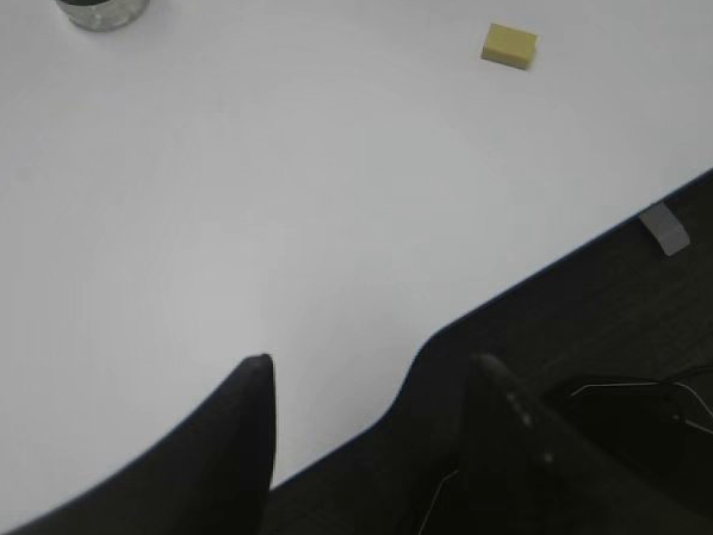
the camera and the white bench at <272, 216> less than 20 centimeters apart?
Nope.

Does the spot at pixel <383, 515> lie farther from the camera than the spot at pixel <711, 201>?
Nope.

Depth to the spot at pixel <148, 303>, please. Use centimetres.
32.5

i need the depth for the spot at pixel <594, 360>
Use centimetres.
101.1

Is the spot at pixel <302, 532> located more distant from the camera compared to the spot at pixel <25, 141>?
Yep.

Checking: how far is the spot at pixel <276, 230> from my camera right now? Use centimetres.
33.9

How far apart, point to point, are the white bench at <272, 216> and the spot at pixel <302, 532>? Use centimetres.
73.7

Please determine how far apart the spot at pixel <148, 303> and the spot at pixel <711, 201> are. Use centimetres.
111.2

